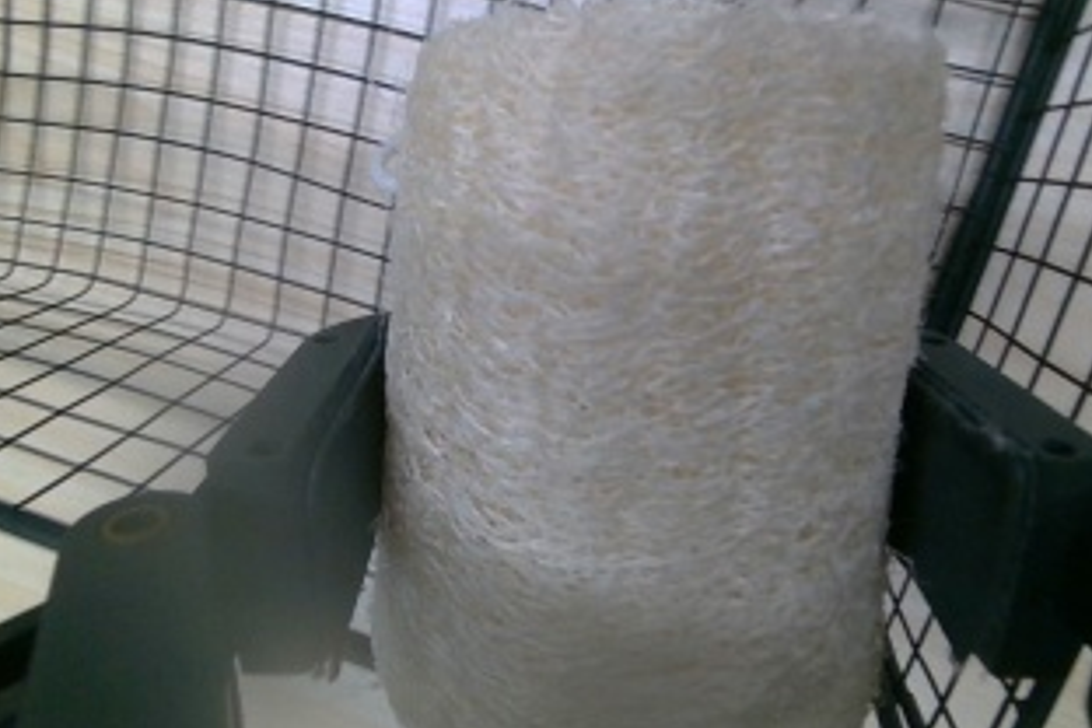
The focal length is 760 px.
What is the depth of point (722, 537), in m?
0.071
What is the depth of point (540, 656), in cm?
7.4
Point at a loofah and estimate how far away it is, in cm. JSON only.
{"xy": [649, 376], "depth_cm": 6.8}
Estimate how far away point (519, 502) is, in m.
0.072
